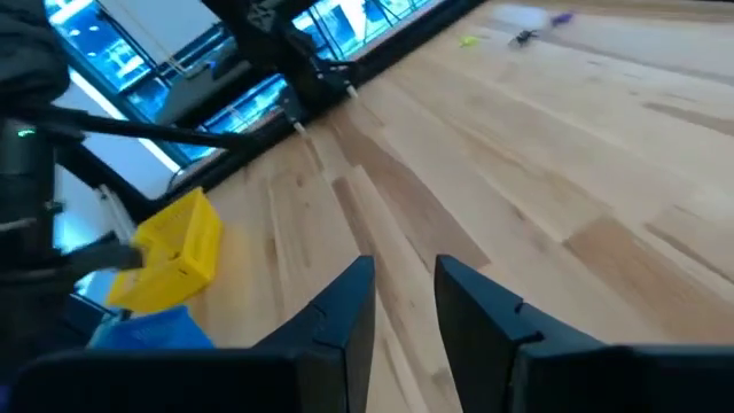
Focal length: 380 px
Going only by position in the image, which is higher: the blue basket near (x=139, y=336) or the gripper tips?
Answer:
the gripper tips
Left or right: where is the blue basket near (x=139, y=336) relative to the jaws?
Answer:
left
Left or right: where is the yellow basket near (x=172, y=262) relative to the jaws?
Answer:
left
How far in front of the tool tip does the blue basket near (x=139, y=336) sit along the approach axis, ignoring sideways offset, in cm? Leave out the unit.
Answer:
19.1
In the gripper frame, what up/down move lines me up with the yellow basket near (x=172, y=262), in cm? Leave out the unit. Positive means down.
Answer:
14.2
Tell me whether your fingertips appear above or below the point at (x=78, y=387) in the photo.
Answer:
above
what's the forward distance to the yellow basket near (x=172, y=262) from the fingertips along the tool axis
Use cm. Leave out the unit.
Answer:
26.1
